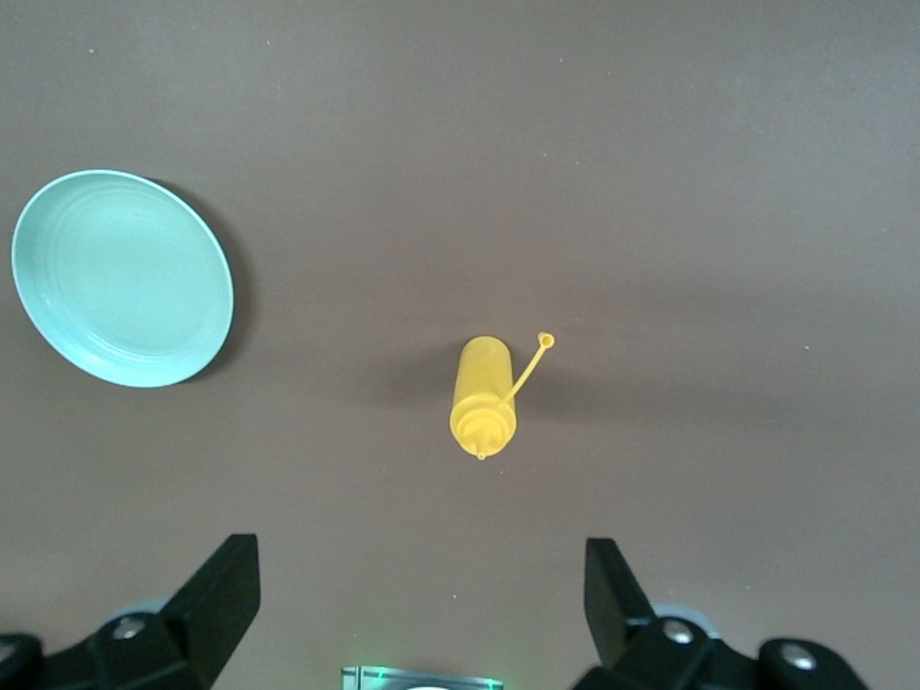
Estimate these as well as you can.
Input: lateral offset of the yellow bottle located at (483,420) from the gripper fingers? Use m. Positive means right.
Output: 0.027
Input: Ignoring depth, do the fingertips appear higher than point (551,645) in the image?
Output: yes
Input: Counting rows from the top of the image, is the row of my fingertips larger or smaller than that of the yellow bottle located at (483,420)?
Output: larger
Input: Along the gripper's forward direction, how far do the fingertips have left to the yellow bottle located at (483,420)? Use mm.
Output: 215
